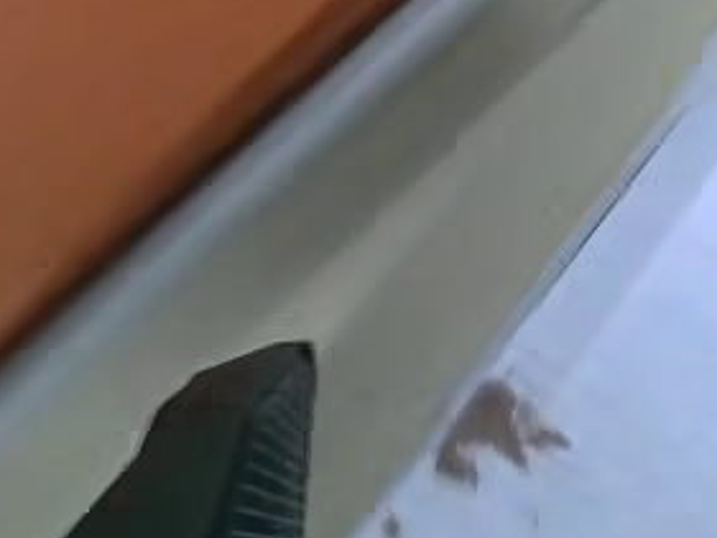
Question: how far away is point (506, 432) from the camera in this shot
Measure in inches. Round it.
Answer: 6 in

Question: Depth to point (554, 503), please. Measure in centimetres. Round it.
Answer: 15 cm

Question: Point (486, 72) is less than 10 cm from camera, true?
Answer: No

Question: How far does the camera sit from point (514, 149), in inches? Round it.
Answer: 6 in

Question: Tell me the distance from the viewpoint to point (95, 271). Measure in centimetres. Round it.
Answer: 13 cm

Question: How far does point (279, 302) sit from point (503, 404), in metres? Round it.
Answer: 0.04 m

